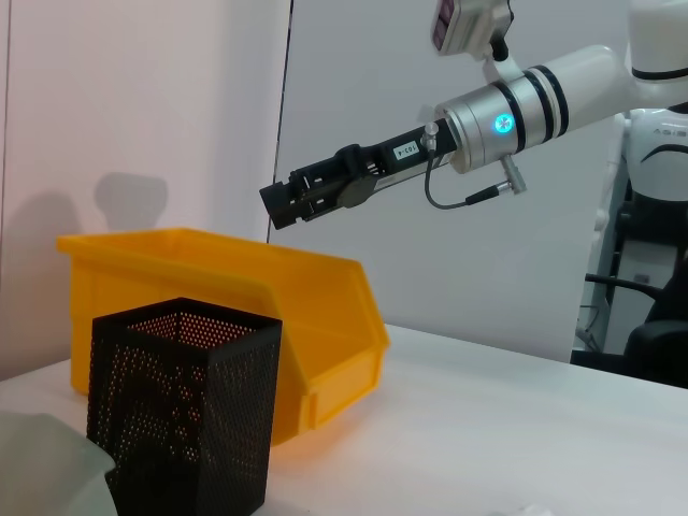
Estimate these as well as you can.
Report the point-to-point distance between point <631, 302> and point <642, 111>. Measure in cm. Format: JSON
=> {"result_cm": 63.0}
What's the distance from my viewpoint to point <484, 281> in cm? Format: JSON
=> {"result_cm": 77.5}
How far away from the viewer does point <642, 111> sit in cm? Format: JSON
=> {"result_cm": 205.7}
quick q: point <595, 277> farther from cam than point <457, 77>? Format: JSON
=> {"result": true}
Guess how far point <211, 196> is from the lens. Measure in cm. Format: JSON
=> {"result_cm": 74.0}
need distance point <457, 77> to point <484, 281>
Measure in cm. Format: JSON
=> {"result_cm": 23.7}
